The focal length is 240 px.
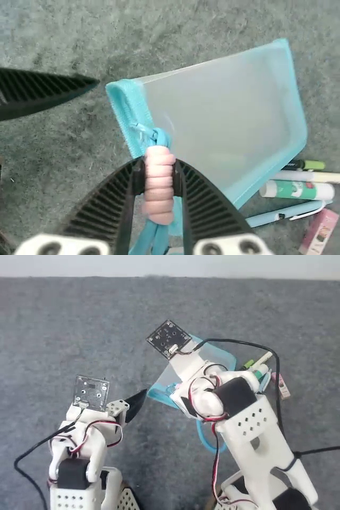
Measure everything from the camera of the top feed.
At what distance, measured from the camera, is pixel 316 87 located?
29.8 centimetres

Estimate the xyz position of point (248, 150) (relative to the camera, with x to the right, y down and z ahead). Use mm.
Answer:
(84, 27, 274)

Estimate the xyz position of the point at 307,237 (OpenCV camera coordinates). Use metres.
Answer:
(0.158, 0.132, 0.287)

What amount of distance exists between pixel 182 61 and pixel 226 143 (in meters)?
0.11

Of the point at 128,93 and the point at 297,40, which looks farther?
the point at 297,40

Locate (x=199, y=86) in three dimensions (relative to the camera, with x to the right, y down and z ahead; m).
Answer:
(0.026, -0.043, 0.251)

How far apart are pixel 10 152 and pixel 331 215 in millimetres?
370

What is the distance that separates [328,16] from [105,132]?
1.025ft

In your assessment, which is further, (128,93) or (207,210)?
(128,93)

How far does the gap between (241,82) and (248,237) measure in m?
0.23

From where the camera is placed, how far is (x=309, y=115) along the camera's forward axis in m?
0.30

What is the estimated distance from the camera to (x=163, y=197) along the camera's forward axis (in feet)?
0.42

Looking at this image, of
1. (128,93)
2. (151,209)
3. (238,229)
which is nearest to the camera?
(238,229)

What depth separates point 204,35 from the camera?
11.24 inches

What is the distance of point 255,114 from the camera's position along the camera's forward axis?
0.28 meters

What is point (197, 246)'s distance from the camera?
3.03 inches

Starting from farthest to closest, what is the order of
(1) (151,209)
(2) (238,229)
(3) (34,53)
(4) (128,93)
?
1. (3) (34,53)
2. (4) (128,93)
3. (1) (151,209)
4. (2) (238,229)

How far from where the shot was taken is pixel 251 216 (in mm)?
284

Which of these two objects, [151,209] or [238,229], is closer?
[238,229]

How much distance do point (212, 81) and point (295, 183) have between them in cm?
15.5

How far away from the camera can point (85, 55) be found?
27.0cm

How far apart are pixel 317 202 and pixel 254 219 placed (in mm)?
79

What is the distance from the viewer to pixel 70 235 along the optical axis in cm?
7.9
